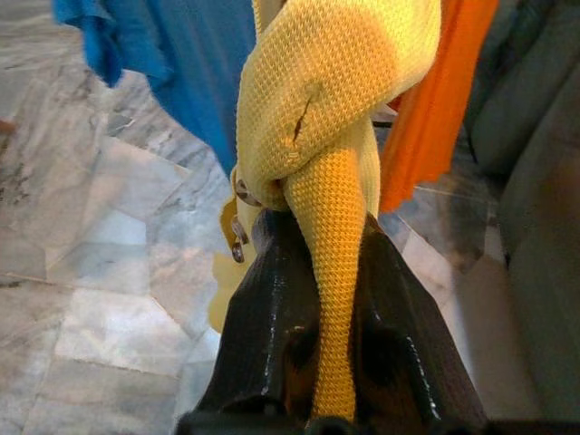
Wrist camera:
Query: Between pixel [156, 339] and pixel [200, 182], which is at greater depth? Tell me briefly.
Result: It would be pixel [200, 182].
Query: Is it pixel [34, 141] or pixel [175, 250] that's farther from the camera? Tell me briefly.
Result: Farther: pixel [34, 141]
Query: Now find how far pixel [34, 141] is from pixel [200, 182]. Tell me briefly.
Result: approx 59.0 cm
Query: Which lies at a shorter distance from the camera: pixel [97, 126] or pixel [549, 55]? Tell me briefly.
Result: That would be pixel [549, 55].
